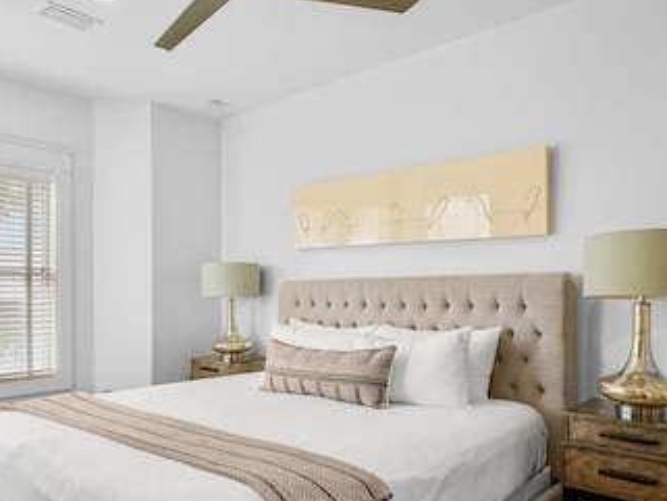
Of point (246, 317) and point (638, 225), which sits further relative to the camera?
point (246, 317)

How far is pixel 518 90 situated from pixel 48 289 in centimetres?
345

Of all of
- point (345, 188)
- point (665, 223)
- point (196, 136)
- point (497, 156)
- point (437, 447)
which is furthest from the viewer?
point (196, 136)

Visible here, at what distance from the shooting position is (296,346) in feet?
10.4

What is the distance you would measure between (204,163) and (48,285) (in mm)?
1554

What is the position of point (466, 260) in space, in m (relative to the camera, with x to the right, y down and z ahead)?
(0.77, 0.07, 3.41)

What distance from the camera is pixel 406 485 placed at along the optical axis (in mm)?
1757

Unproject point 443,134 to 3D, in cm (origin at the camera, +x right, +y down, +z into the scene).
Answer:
(65, -68, 354)

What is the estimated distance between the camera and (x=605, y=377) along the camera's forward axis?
2.71m

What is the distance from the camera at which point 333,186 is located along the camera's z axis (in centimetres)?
402

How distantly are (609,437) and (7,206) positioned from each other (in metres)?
3.95

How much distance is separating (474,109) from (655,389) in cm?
181

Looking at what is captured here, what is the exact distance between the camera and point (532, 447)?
8.54 ft

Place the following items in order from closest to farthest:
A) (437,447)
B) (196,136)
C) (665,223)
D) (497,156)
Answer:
(437,447) → (665,223) → (497,156) → (196,136)

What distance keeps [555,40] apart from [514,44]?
22 cm

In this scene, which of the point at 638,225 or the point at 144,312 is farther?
the point at 144,312

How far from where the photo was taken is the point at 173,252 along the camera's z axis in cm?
445

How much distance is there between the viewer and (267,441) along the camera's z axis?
6.60 feet

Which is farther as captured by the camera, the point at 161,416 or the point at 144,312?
the point at 144,312

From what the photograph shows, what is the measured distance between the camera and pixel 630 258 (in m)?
2.34

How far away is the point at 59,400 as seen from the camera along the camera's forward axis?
256 cm

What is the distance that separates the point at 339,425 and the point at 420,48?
7.82 feet

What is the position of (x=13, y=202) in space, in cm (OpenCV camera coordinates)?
(-227, -33, 403)
